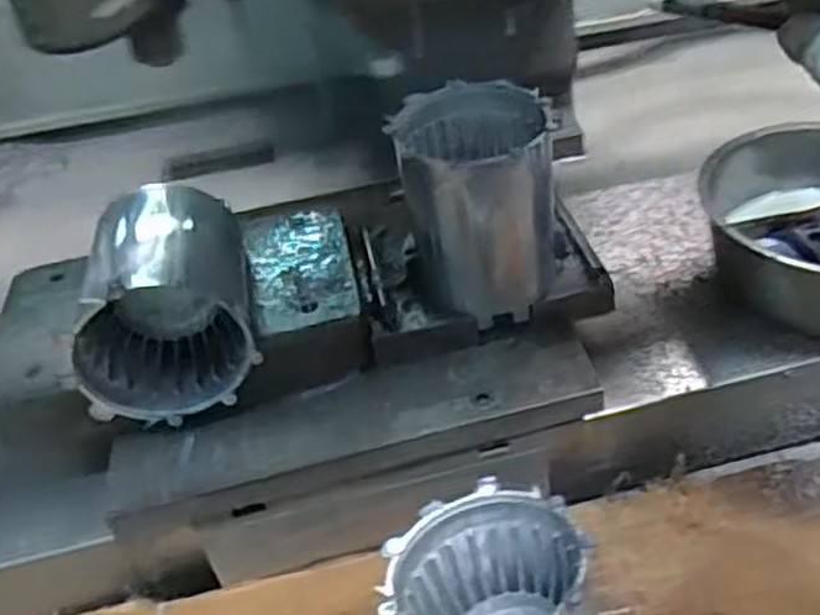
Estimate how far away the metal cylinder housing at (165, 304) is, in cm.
48.7
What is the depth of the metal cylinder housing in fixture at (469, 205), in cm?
51.0
